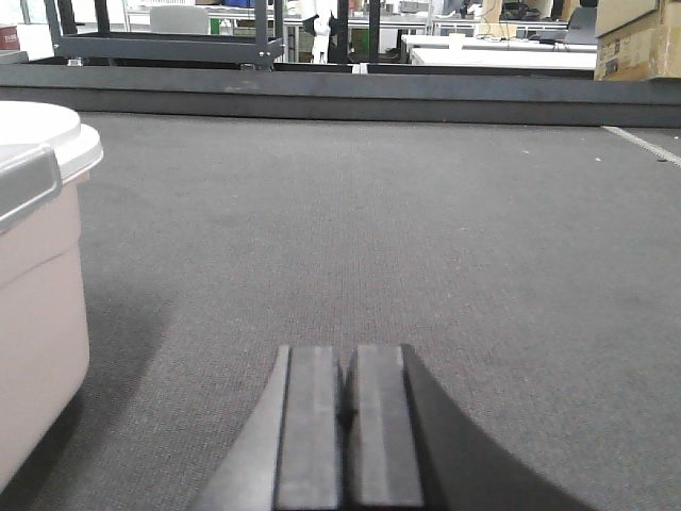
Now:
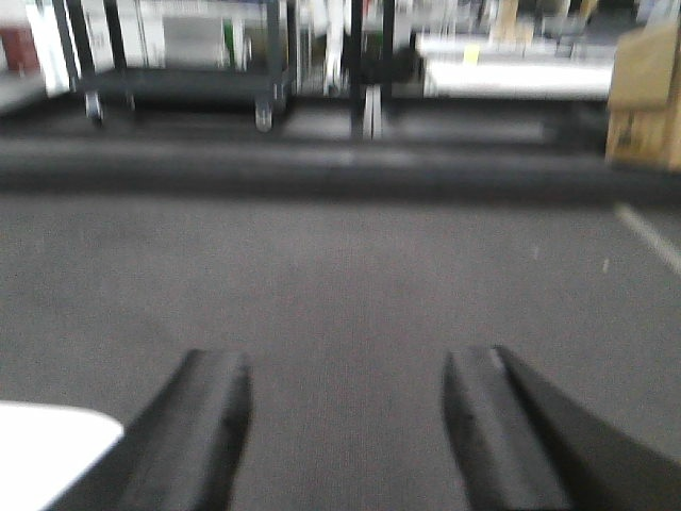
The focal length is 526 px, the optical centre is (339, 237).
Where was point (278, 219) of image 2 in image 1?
[262, 131]
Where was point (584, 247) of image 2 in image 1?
[576, 148]
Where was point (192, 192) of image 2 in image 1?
[173, 112]
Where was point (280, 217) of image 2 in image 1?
[264, 129]
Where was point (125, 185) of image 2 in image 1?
[103, 105]
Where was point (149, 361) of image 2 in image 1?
[123, 213]
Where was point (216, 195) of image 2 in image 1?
[199, 116]
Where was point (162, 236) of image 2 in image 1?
[141, 139]
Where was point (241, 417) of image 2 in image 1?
on the gripper
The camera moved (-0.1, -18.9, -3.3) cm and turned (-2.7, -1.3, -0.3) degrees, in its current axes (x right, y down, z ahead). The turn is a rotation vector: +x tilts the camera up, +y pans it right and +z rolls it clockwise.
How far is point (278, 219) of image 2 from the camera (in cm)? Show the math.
In image 1: (262, 131)
Lens distortion: small
Corrected for the turn = (262, 131) rotated by (2.7, 1.3, 0.3) degrees = (274, 105)
Disparity in y = 105 - 219 = -114 px
Pixels from centre = 105 - 237 = -132 px
Depth = (focal length · move down - pixels from centre · move ahead) / disparity = (526 · (-18.9) - (-132) · (-3.3)) / (-114) = (-9941.4 - 435.6) / (-114) = -10377 / (-114) = 91.0 cm
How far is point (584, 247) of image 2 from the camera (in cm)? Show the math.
In image 1: (576, 148)
Lens distortion: small
Corrected for the turn = (576, 148) rotated by (2.7, 1.3, 0.3) degrees = (593, 122)
Disparity in y = 122 - 247 = -125 px
Pixels from centre = 122 - 237 = -115 px
Depth = (focal length · move down - pixels from centre · move ahead) / disparity = (526 · (-18.9) - (-115) · (-3.3)) / (-125) = (-9941.4 - 379.5) / (-125) = -10320.9 / (-125) = 82.6 cm
